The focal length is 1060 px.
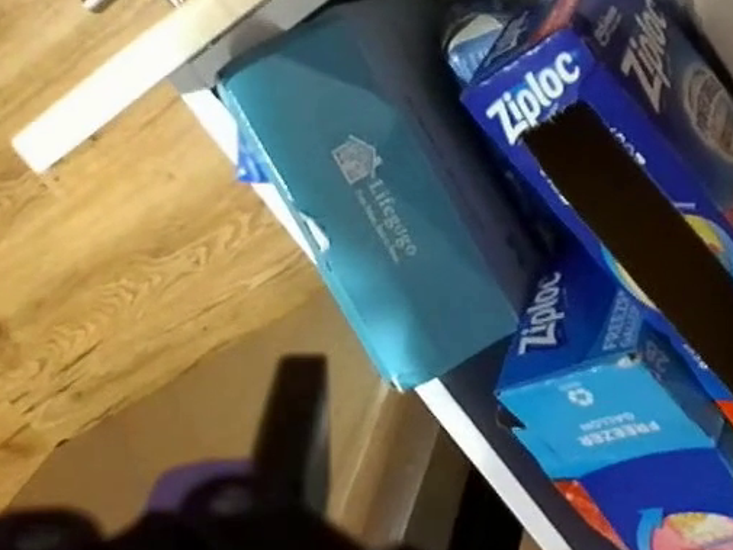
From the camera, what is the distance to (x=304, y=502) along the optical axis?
0.120 m

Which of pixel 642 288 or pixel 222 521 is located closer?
pixel 222 521

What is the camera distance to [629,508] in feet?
1.748

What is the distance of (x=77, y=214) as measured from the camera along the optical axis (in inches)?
49.76

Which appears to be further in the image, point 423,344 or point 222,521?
point 423,344

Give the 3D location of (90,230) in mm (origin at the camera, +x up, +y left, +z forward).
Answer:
(53, 324, 1272)

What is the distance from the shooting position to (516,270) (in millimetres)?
568

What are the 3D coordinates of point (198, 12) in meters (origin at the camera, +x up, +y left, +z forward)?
(0.097, 0.062, 0.397)

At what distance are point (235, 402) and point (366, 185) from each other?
55.5 centimetres

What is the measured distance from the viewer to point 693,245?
42.7cm

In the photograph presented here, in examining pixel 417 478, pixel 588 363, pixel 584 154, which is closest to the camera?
pixel 584 154

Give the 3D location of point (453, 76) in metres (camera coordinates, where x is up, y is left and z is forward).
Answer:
(0.103, -0.046, 0.552)

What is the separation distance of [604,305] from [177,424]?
0.685m

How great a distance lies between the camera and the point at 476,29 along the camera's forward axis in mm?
534

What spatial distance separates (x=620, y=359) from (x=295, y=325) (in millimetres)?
734

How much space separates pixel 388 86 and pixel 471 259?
97 millimetres

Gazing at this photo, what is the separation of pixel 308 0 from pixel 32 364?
103.6 cm

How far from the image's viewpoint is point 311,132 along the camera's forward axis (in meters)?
0.518

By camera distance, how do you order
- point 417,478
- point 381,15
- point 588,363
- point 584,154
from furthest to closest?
1. point 417,478
2. point 381,15
3. point 588,363
4. point 584,154

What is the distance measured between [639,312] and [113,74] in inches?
9.71

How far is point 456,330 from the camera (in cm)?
53.6

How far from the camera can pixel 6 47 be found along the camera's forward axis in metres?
1.176
